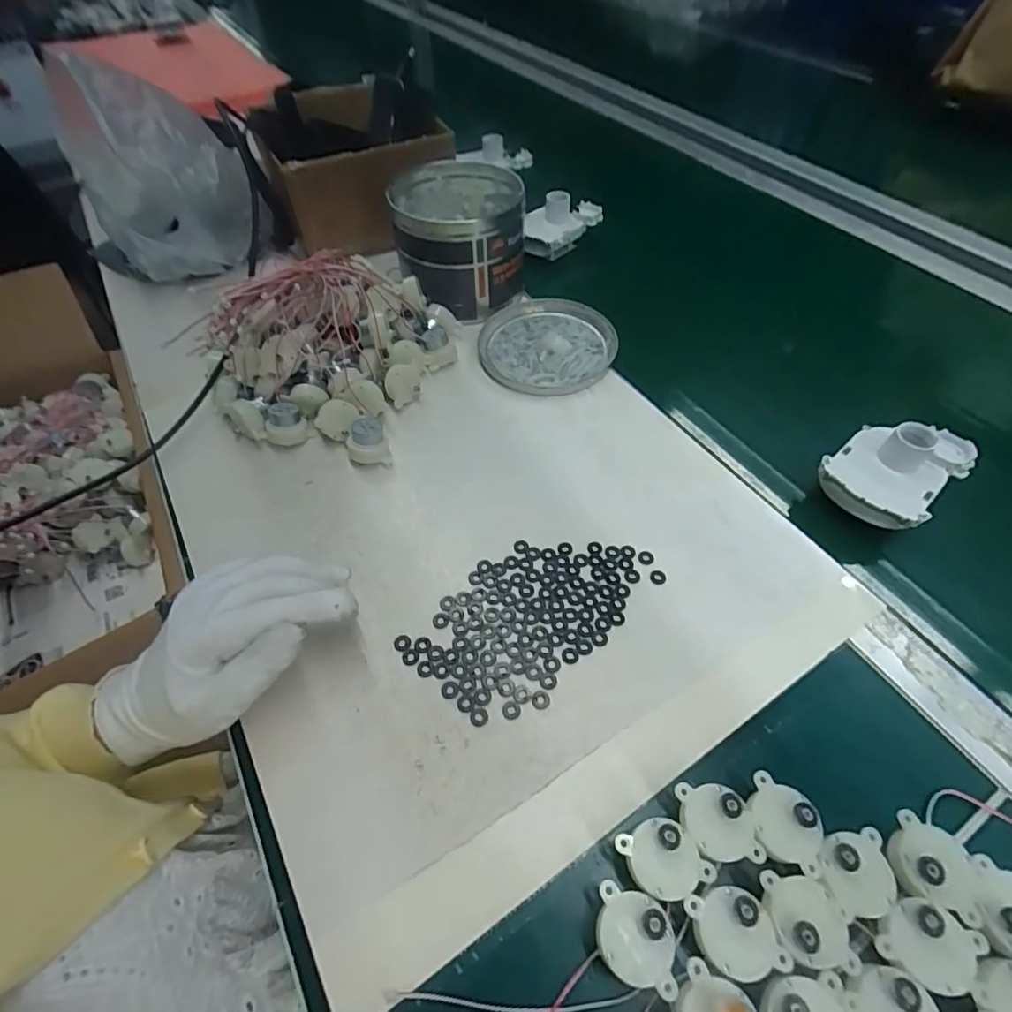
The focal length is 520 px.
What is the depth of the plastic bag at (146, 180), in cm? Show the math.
Opposite edges: (86, 55), (166, 283)
Physical size ≈ 24.3 cm
Apparent size = √((166 − 86)² + (283 − 55)²) = 242 px
Distance from the camera = focal length × physical size ÷ apparent size = 520 × 24.3 ÷ 242 = 52.2 cm
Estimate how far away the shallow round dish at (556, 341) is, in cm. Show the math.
Opposite edges: (477, 347), (618, 347)
Physical size ≈ 13.9 cm
Apparent size = 618 − 477 = 141 px
Distance from the camera = focal length × physical size ÷ apparent size = 520 × 13.9 ÷ 141 = 51.3 cm
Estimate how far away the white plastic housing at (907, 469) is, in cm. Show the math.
Opposite edges: (818, 466), (974, 465)
Physical size ≈ 11.5 cm
Apparent size = √((974 − 818)² + (466 − 465)²) = 156 px
Distance from the camera = focal length × physical size ÷ apparent size = 520 × 11.5 ÷ 156 = 38.3 cm
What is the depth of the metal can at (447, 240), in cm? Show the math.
Opposite edges: (456, 160), (456, 319)
Physical size ≈ 16.4 cm
Apparent size = 319 − 160 = 159 px
Distance from the camera = focal length × physical size ÷ apparent size = 520 × 16.4 ÷ 159 = 53.6 cm
